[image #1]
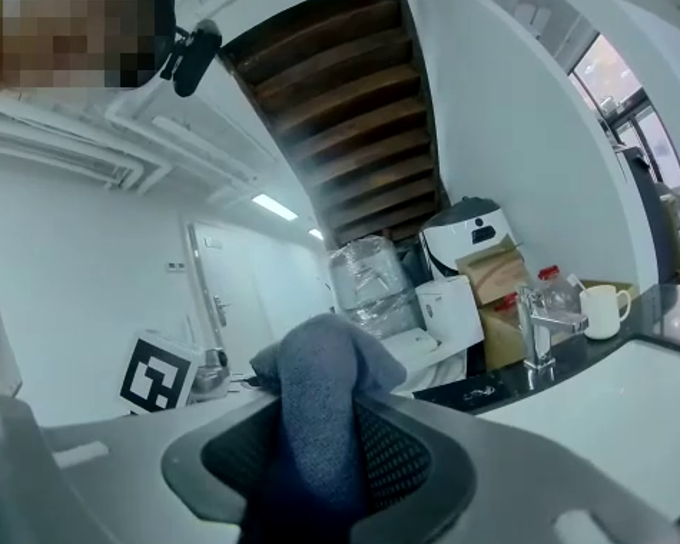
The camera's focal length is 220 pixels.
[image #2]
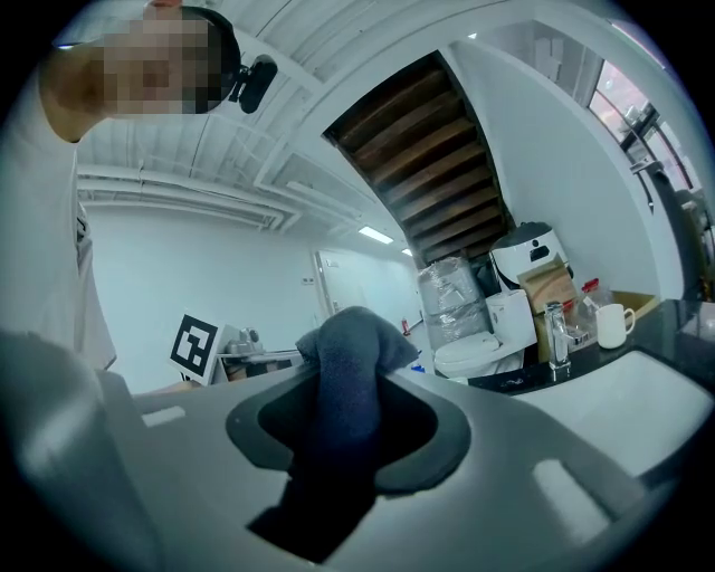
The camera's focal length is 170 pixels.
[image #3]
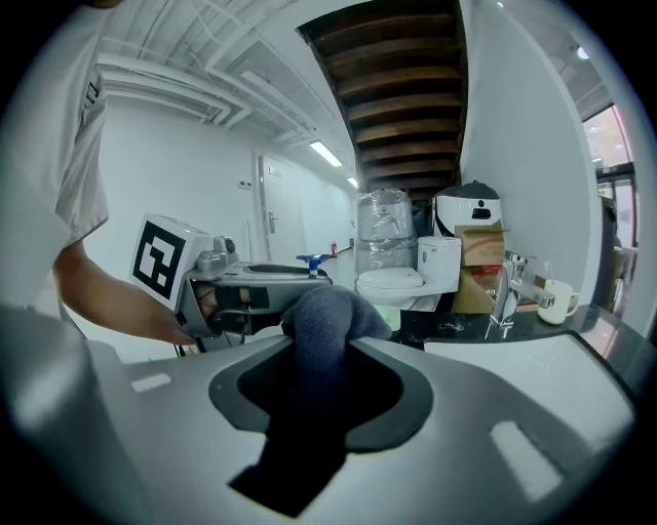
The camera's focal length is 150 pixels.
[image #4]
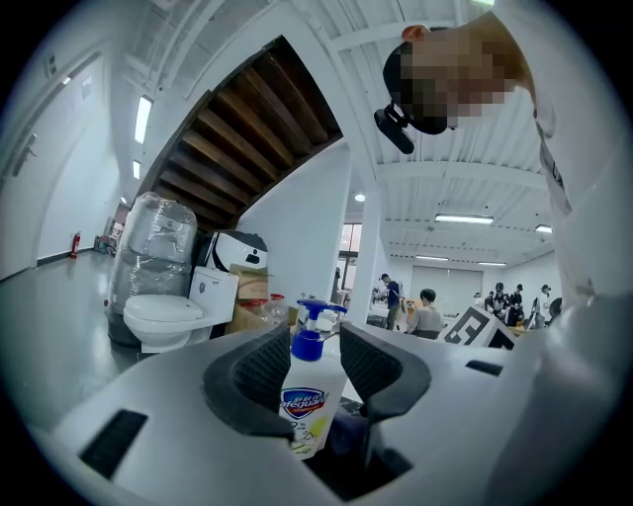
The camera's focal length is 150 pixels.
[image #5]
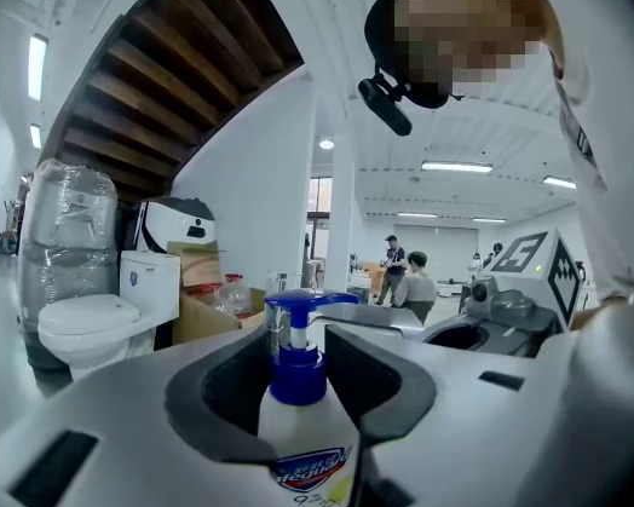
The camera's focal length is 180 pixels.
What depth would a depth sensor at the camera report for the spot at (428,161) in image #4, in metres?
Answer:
The spot at (428,161) in image #4 sits about 1.60 m away.
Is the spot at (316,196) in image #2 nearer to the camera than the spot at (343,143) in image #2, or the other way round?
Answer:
Looks like the spot at (343,143) in image #2.
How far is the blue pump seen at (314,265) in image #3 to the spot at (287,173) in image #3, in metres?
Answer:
About 2.86 m apart.
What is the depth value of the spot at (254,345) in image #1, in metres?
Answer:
The spot at (254,345) in image #1 sits about 2.41 m away.
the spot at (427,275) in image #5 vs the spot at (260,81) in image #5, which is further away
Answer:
The spot at (427,275) in image #5 lies farther out.
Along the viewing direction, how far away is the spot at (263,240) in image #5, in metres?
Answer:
Looks like 1.31 m.
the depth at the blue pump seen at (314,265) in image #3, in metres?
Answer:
It's about 0.15 m away.
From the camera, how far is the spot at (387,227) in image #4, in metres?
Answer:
I'd estimate 3.74 m.
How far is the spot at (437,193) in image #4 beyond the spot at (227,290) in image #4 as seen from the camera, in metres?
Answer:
1.25 m more distance.
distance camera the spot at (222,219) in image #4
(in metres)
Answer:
About 2.09 m.
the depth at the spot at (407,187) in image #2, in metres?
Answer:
1.64 m or so.
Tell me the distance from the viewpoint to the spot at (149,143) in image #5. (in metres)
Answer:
Maybe 1.09 m.
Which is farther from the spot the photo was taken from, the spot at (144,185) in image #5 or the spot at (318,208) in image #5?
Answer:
The spot at (318,208) in image #5 sits farther back.
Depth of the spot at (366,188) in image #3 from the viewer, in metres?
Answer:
Depth: 2.10 m.
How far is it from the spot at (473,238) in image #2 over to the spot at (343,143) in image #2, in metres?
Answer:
They're about 2.00 m apart.
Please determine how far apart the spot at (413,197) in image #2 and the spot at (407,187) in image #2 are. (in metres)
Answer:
Roughly 0.19 m in a straight line.
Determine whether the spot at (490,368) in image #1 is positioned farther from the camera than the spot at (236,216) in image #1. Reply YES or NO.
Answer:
NO
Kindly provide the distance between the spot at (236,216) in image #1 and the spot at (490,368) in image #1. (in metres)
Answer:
The distance is about 3.33 m.
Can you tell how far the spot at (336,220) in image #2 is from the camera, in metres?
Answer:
The camera is 2.76 m from the spot at (336,220) in image #2.
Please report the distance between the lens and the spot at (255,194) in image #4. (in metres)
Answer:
1.94 m.
